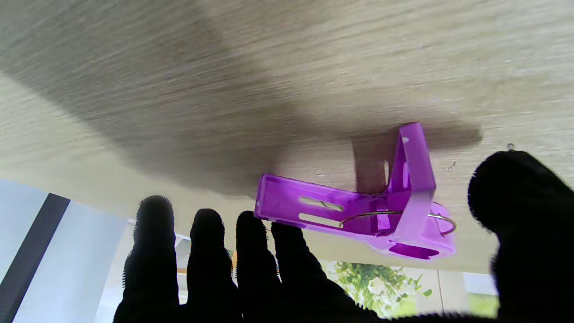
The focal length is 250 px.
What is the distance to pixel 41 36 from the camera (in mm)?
81

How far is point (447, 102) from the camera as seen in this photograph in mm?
83

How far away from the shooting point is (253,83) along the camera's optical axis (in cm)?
8.7

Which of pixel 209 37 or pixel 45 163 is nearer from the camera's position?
pixel 209 37

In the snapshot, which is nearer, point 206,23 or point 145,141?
point 206,23

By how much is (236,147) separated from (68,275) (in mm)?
745

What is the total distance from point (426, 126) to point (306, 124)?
47mm

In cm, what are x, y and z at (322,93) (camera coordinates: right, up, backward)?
(1.6, 2.5, -8.7)

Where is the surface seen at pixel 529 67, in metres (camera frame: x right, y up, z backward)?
(0.070, 0.027, -0.067)

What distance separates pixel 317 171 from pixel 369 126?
50 mm

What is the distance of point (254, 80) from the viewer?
8.7cm

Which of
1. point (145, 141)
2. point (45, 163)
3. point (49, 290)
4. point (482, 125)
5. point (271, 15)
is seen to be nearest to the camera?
point (271, 15)

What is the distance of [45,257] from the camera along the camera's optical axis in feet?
1.872

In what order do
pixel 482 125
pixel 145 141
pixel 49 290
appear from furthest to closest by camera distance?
pixel 49 290, pixel 145 141, pixel 482 125

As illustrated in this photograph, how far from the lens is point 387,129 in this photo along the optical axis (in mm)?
100

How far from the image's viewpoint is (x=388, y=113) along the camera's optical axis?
0.092m

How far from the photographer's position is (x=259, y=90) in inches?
3.56

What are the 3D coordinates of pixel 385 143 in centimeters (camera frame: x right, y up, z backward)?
(4.8, 0.9, -10.9)

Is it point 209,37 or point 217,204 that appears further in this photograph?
point 217,204

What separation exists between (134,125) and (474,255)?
0.387 m

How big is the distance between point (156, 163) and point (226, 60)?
4.56 inches

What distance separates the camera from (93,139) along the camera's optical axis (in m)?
0.147
